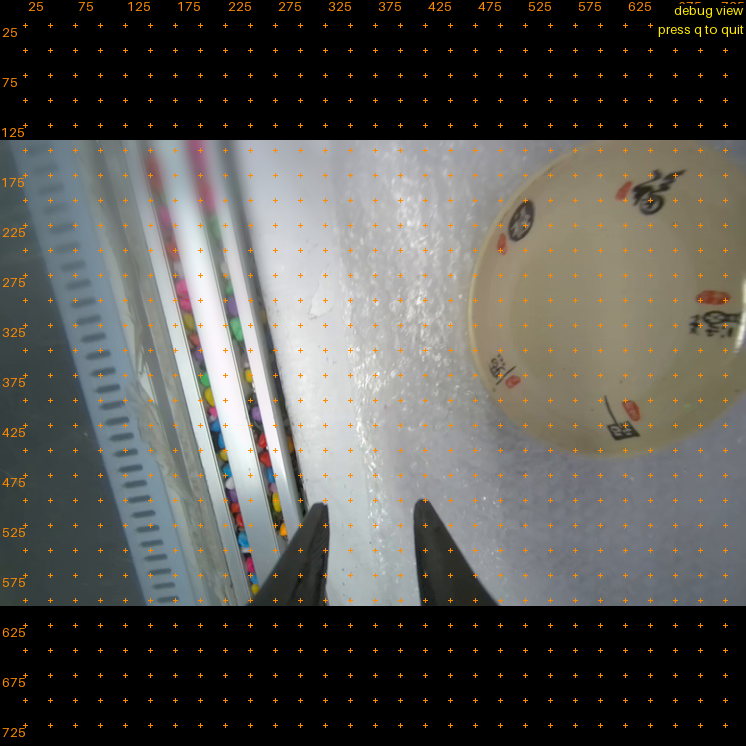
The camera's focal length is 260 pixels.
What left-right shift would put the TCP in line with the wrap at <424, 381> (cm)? right by 3.5 centimetres
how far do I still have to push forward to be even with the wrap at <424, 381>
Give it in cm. around 8.8 centimetres
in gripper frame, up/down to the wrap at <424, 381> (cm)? up by 0.5 centimetres
